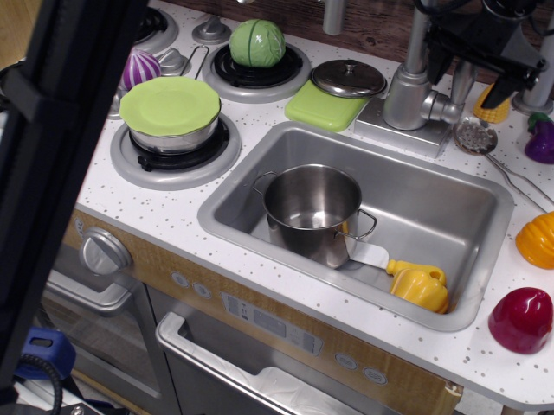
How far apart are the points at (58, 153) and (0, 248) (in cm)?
3.4
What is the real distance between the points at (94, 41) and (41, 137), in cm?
3.1
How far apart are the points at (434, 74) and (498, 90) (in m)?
0.06
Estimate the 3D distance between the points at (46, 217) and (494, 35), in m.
0.38
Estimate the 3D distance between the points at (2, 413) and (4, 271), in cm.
6.1
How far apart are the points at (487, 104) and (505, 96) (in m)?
0.02
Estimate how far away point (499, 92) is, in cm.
45.7
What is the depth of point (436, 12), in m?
0.45
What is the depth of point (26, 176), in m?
0.15
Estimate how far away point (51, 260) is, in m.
0.17
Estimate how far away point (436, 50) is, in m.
0.46
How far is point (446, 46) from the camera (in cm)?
45.6
